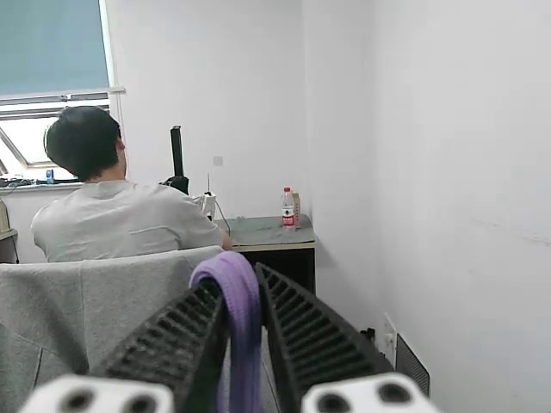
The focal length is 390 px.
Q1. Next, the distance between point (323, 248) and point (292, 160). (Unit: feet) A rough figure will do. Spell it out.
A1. Two feet.

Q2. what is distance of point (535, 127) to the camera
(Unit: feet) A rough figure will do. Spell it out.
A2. Two feet.

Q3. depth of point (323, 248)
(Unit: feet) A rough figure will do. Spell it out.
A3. Six feet.

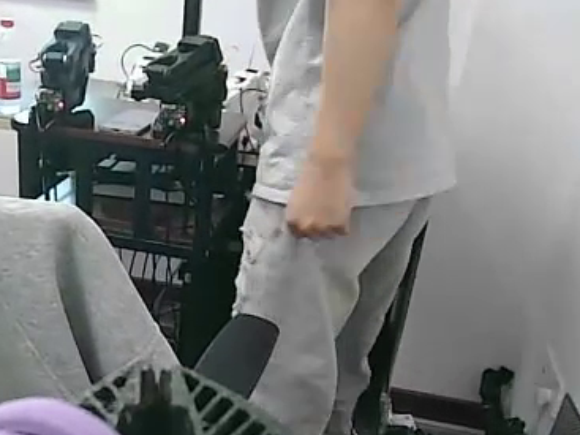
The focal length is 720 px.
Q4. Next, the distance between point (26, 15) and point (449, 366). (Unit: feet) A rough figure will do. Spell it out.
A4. Five feet.

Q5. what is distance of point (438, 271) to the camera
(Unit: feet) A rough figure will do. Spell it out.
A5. Six feet.

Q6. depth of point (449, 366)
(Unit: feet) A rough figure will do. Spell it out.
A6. Six feet.

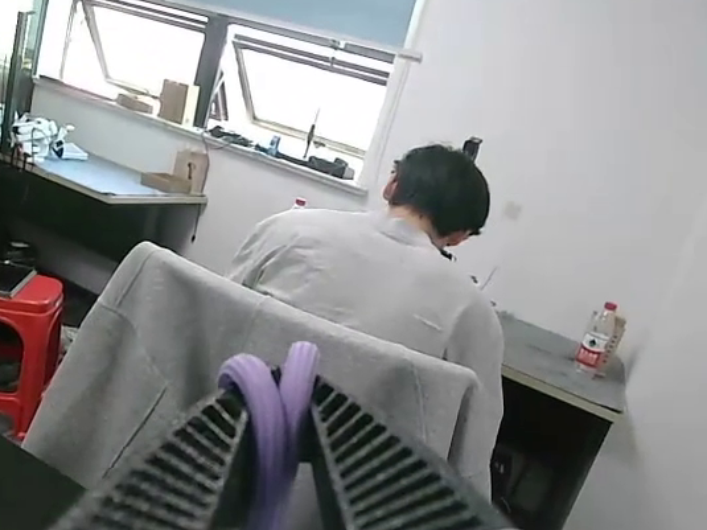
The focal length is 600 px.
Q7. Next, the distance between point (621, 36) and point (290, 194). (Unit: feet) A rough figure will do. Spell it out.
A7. Five feet.

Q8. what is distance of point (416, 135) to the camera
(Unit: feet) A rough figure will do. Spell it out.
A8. Eight feet.

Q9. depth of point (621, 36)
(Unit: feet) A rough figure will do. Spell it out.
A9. Seven feet.

